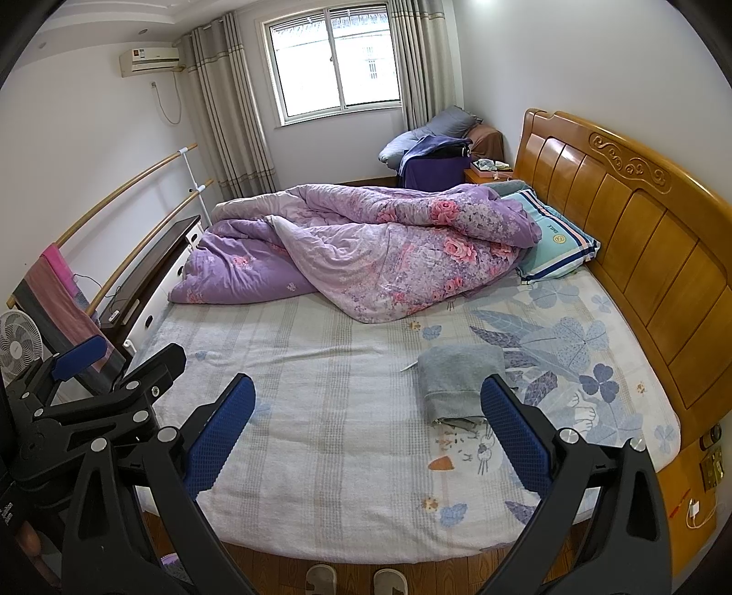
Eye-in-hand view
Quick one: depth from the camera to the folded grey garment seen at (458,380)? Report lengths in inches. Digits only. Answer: 25.6
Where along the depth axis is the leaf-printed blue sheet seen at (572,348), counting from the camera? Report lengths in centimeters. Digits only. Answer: 70.9
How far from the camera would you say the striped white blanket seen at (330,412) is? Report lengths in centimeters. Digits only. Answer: 70.7
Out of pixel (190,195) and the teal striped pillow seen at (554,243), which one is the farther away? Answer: pixel (190,195)
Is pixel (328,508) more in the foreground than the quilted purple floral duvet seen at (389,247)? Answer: yes
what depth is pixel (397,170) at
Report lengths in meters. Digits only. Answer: 2.280
